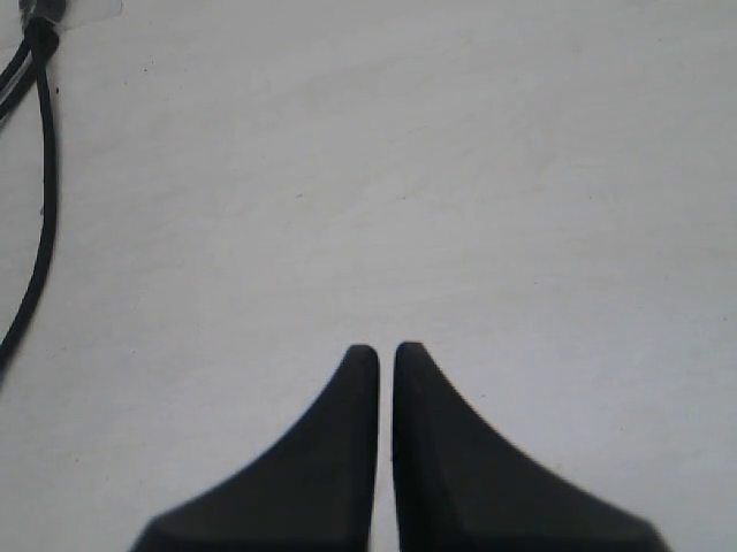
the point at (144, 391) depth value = 28.6 centimeters.
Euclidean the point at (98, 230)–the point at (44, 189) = 5.5 centimeters.
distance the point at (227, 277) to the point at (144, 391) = 7.0 centimeters.
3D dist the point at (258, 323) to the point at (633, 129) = 21.9 centimeters.
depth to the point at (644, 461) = 23.0 centimeters.
